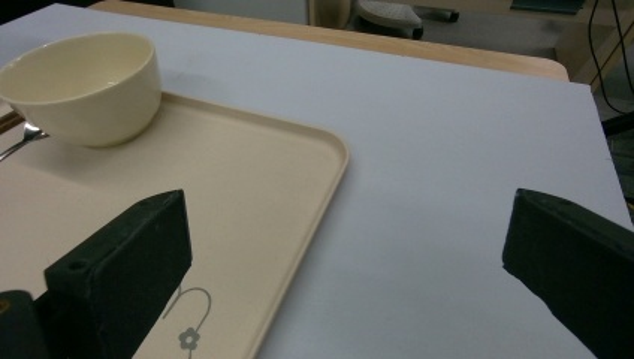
The straight-line distance between the tray near (247, 186) and the bowl near (81, 84) is 8.5 inches.
The straight-line distance between the spot at (429, 201) and the spot at (352, 68) is 8.1 inches.
The straight-line distance between the spot at (583, 56) and the spot at (210, 154) is 61.7 inches.
The straight-line distance between the spot at (391, 275) and the spot at (260, 75) is 10.7 inches.
The camera depth at the spot at (391, 275) is 8.1 inches.
Measured from the camera, the farther of the bowl near (81, 84) and the tray near (247, 186) is the bowl.
